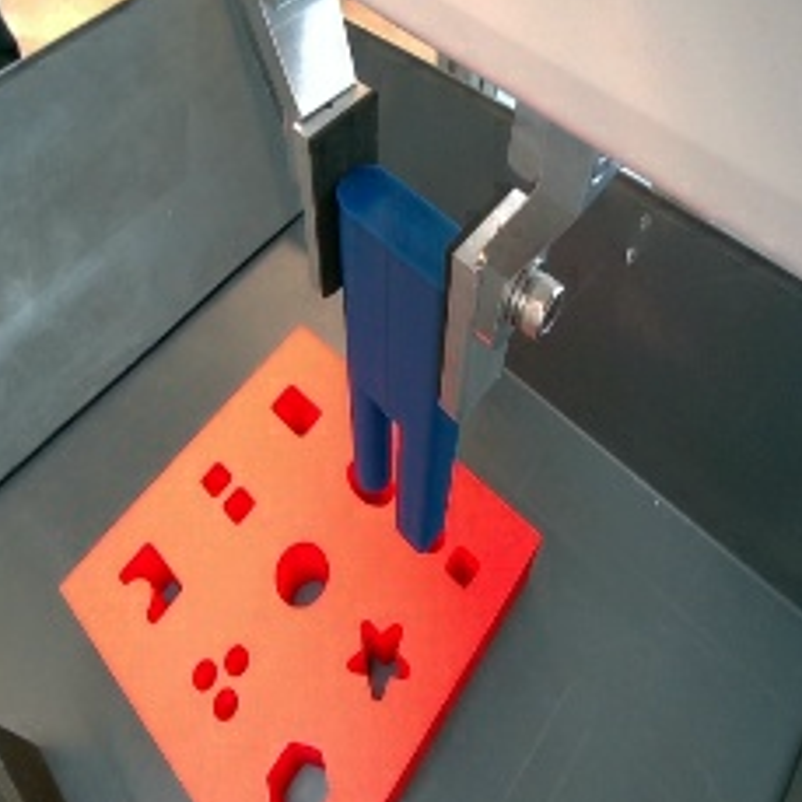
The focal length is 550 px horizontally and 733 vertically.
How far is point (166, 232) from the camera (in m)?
0.516
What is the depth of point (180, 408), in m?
0.479
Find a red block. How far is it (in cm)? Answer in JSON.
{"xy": [180, 513], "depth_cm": 37.7}
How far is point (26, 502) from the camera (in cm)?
44.7
